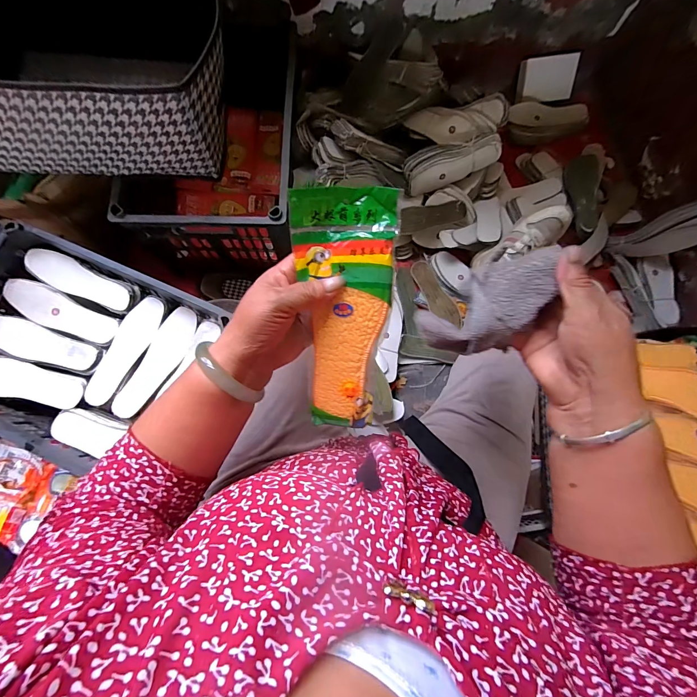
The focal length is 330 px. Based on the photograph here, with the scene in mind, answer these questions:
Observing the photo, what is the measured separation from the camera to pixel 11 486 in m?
0.729

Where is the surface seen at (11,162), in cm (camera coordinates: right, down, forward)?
(-59.8, -32.9, 58.7)

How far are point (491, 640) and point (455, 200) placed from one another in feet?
2.987

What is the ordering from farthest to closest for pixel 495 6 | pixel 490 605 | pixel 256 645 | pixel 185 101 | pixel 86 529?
pixel 495 6, pixel 185 101, pixel 86 529, pixel 490 605, pixel 256 645

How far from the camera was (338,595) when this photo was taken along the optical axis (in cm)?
18.5

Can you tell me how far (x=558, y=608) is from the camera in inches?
8.88

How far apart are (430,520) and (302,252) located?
0.789 feet

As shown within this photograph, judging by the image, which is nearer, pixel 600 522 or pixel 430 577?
pixel 430 577

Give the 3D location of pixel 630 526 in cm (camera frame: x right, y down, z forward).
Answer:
(20.6, 13.1, 24.6)

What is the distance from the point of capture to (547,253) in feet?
0.909

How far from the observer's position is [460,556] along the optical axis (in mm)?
230

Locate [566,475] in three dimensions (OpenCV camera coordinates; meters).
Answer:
(0.174, 0.103, 0.270)

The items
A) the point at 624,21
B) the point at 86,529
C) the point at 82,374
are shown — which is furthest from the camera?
the point at 624,21

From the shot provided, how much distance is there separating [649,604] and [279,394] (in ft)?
1.203

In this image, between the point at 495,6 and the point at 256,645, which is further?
the point at 495,6

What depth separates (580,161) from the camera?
3.178 feet

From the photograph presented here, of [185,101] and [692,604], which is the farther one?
[185,101]

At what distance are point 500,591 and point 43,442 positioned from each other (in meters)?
0.717

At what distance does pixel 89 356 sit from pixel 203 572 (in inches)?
24.05

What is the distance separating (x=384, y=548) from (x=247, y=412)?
0.579ft

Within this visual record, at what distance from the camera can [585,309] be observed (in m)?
0.247

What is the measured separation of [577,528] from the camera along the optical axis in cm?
27.1

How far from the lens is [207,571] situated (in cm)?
19.0
